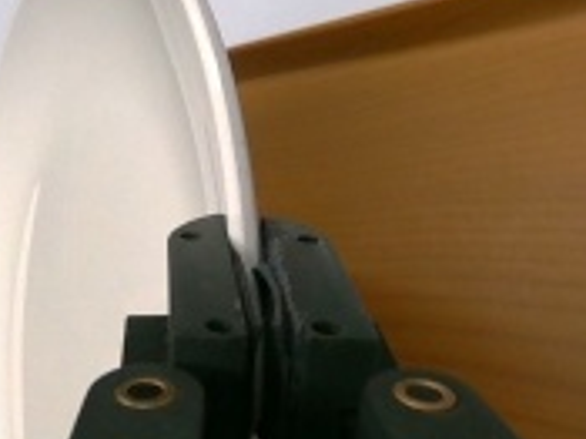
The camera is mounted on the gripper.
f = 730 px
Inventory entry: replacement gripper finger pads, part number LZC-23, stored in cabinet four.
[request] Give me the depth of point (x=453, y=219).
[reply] 18.9 cm
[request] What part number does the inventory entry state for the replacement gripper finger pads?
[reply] The stated part number is LZC-23.
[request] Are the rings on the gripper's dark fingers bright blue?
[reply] No, they are brass-coloured.
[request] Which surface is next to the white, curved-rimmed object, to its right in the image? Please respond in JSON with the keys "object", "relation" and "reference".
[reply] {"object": "brown wood-grained surface", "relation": "next to", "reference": "white curved-rimmed object"}
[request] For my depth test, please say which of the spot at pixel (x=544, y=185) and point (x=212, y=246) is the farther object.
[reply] The spot at pixel (x=544, y=185)
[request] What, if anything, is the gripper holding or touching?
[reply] The rim of a white plate.
